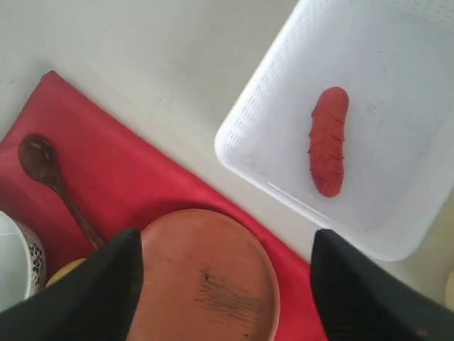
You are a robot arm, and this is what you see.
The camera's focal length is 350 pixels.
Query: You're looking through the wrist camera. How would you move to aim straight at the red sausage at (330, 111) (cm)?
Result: 9.0 centimeters to the right, then 0.5 centimeters up
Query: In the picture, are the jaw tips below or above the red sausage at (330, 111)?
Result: below
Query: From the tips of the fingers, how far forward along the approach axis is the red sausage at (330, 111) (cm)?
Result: 19.1 centimeters
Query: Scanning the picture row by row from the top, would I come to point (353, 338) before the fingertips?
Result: no
